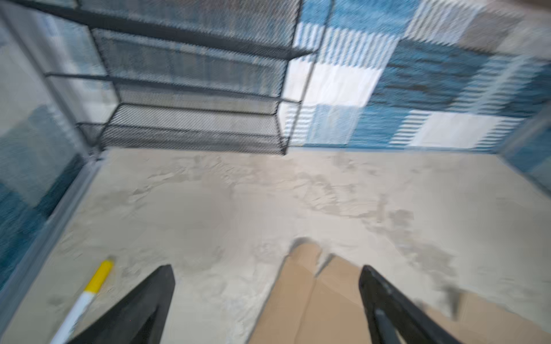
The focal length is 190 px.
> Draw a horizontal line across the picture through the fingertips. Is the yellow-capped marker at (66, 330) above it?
no
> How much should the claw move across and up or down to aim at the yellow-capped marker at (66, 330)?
left 22.4 centimeters / down 16.2 centimeters
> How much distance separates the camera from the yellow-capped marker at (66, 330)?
21.5 centimeters
